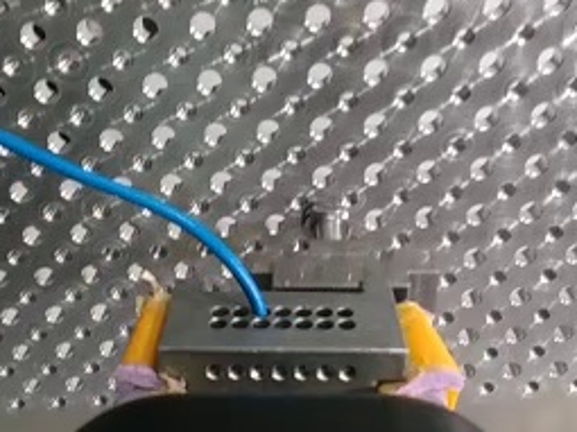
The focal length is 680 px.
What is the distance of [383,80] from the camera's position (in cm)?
24.6

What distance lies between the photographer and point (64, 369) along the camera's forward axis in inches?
12.29

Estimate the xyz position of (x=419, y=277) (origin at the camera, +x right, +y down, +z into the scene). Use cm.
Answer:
(5.5, 2.6, 28.5)

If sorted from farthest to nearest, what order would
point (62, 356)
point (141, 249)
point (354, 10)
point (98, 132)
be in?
point (62, 356), point (141, 249), point (98, 132), point (354, 10)

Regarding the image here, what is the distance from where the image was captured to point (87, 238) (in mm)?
280

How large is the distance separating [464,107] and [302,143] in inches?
2.40

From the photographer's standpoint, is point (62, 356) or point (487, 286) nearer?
point (487, 286)

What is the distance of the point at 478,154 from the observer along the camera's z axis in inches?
10.18

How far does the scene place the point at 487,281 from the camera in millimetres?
285

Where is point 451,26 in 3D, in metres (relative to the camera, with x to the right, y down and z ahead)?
(0.056, -0.065, 0.236)

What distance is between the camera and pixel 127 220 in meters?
0.275

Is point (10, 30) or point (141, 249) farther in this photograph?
point (141, 249)

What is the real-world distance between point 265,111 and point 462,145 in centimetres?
7.5

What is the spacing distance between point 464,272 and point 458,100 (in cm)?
7.4

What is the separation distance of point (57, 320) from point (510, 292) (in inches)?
7.73

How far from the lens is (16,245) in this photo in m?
0.281

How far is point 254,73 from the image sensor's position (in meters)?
0.245
